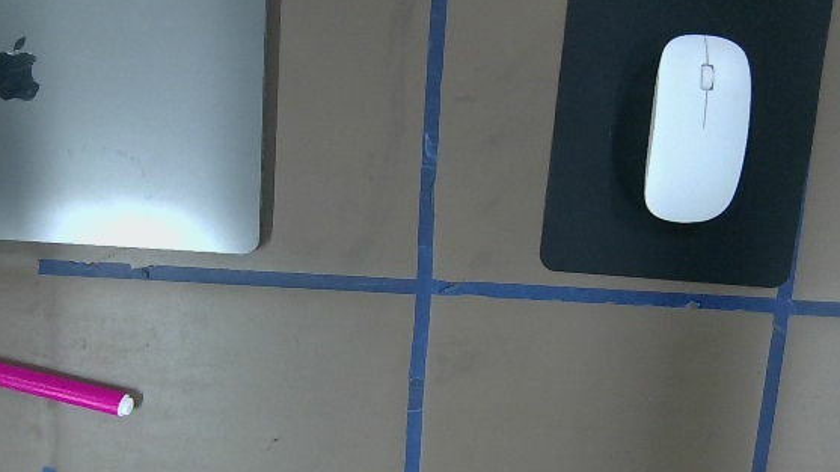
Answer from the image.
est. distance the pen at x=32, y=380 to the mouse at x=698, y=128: 45.0 cm
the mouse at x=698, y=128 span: 11.2 cm
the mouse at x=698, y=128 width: 6.0 cm
